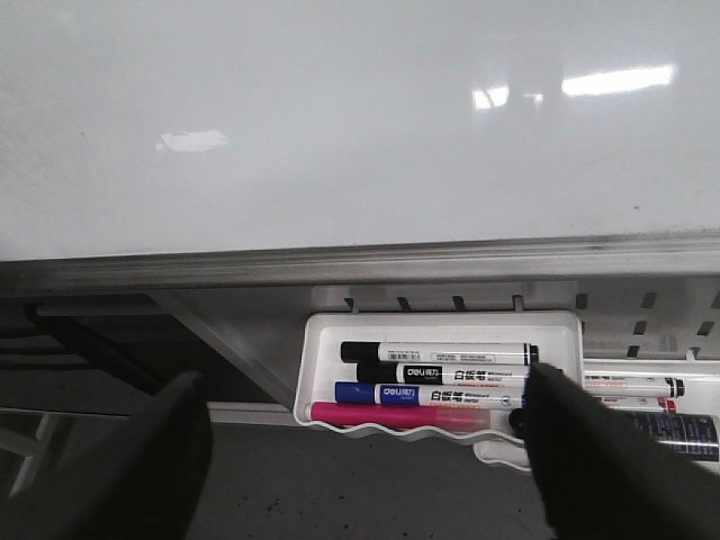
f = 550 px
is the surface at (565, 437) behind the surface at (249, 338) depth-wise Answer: No.
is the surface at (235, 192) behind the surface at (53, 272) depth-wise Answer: No.
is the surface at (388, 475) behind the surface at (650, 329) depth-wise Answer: Yes.
